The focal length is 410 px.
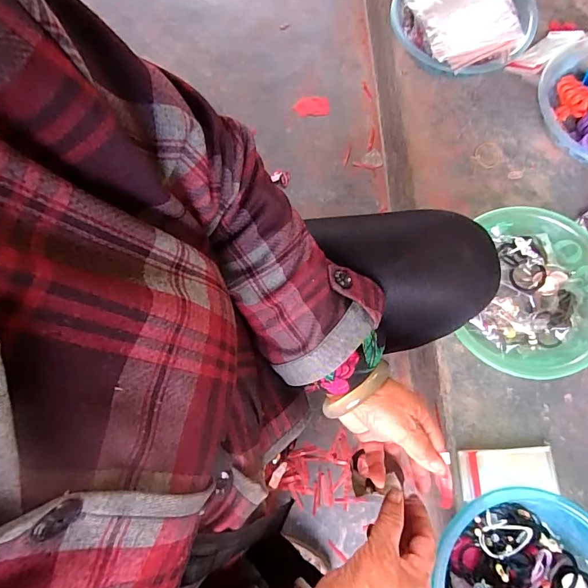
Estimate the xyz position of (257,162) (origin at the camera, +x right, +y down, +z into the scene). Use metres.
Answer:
(-0.028, -0.107, 0.329)

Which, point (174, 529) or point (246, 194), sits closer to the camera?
point (174, 529)

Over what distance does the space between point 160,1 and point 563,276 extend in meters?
1.164

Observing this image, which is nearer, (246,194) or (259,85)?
(246,194)

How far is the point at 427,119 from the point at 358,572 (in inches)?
26.09

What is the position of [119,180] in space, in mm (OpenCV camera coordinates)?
(-82, -54, 196)

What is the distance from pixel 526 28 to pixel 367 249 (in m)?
0.534

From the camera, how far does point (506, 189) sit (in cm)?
65.2

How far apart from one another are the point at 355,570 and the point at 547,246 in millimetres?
483

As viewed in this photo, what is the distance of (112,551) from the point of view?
18.5cm

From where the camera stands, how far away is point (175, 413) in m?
0.216

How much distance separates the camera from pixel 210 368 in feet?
0.774

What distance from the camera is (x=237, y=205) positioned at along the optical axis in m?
0.307

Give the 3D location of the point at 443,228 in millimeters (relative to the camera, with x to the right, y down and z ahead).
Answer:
(146, -64, 390)

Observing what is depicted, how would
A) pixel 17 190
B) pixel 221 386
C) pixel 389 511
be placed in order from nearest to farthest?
1. pixel 17 190
2. pixel 221 386
3. pixel 389 511

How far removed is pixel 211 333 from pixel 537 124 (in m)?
0.711

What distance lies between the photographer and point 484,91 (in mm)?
697

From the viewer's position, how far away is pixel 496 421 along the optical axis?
0.578m

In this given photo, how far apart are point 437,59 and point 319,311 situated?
0.523 meters

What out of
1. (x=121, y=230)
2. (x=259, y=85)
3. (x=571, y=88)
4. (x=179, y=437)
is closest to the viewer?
(x=121, y=230)

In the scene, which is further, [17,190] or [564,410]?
[564,410]

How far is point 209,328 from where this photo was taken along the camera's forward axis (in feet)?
0.779

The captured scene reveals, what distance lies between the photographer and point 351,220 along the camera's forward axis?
42.5 cm
